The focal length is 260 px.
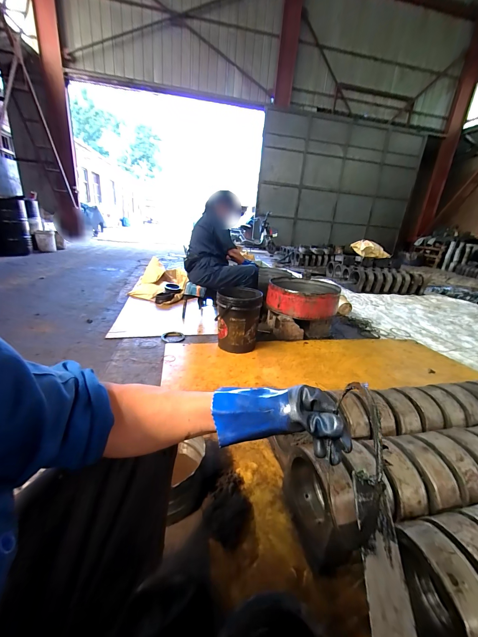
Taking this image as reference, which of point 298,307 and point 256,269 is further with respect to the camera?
point 256,269

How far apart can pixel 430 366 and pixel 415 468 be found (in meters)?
1.414

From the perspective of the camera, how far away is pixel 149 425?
36.5cm

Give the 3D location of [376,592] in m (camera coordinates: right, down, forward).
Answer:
(0.111, 0.221, 0.209)

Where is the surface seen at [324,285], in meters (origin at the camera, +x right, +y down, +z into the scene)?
(0.827, -0.319, 2.524)

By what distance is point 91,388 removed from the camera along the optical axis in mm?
348

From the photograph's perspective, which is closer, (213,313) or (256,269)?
(256,269)

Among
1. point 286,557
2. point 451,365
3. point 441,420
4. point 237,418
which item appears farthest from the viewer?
point 451,365

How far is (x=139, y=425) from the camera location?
361 mm

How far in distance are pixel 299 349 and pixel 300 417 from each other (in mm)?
1550

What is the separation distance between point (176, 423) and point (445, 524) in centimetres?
65.2

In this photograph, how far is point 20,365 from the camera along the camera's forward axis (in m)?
0.273

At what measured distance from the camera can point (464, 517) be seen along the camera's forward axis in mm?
598

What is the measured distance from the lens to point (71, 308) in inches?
98.22

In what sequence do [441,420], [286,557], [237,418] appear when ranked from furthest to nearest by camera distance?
[441,420] > [286,557] > [237,418]

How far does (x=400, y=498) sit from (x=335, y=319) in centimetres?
218.8

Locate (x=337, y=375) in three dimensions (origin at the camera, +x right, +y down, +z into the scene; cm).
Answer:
(59.9, 34.7, 157.9)

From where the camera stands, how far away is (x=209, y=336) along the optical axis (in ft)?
6.584

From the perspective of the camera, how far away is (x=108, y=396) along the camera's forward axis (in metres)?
0.364

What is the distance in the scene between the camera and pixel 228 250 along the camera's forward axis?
222.3 centimetres

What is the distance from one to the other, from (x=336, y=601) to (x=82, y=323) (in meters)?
2.309

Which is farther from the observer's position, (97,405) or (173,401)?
(173,401)

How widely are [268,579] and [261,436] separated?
53.2cm
